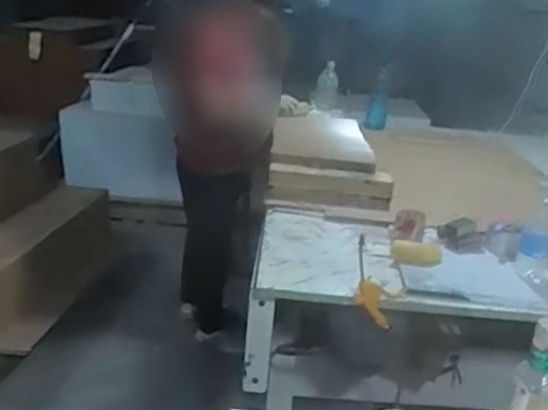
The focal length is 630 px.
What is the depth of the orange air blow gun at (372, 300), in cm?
119.2
